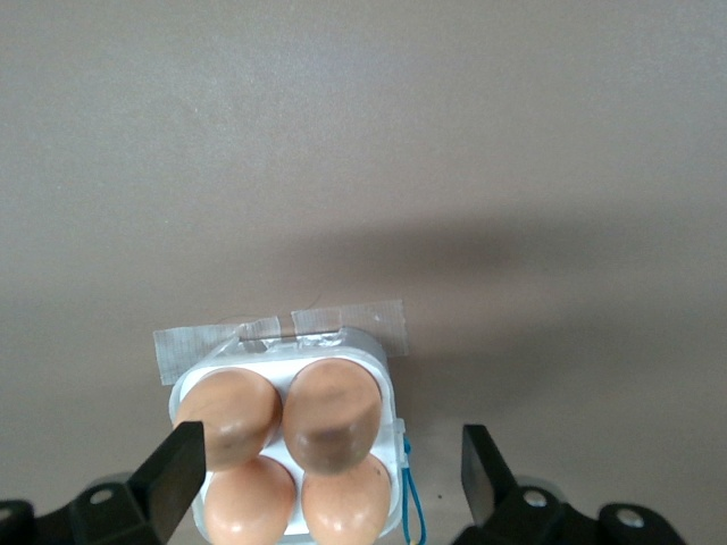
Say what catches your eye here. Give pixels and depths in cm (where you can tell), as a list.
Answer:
- thin blue cord (411, 511)
- carton (384, 365): 22.0 cm

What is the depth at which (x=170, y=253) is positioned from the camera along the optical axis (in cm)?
22.2

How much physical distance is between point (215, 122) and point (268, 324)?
10.3 centimetres

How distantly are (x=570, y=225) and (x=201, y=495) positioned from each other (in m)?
0.22

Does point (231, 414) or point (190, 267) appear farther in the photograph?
point (190, 267)

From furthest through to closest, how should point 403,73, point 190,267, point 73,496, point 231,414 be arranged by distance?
point 73,496
point 190,267
point 403,73
point 231,414

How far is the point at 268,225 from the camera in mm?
218

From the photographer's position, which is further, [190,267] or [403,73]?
[190,267]

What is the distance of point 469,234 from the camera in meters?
0.22

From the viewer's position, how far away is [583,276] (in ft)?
0.72

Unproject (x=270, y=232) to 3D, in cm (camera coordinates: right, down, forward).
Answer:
(-4.7, -2.1, 21.9)

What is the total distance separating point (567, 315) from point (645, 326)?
41 millimetres

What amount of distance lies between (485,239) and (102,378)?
216 mm

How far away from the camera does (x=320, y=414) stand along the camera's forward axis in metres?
0.18

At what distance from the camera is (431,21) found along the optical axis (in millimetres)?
197

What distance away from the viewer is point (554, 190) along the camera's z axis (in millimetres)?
212

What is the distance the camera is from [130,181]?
0.705 feet

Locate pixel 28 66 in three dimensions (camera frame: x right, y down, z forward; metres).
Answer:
(-0.159, -0.098, 0.205)
